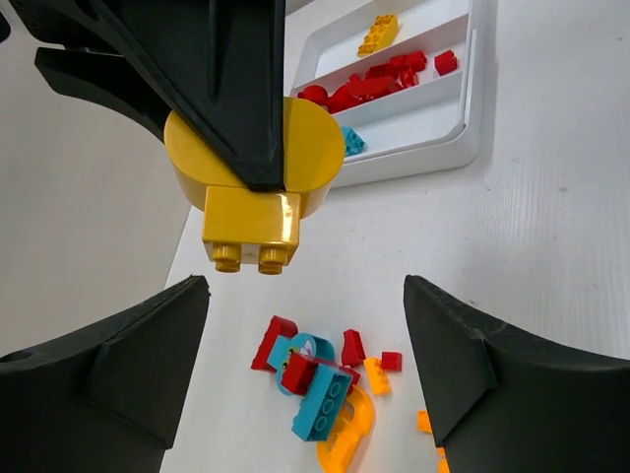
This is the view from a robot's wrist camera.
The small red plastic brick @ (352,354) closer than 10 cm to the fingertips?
no
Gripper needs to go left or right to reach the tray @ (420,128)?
right
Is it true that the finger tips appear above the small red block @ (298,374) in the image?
yes
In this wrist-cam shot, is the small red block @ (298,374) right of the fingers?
no
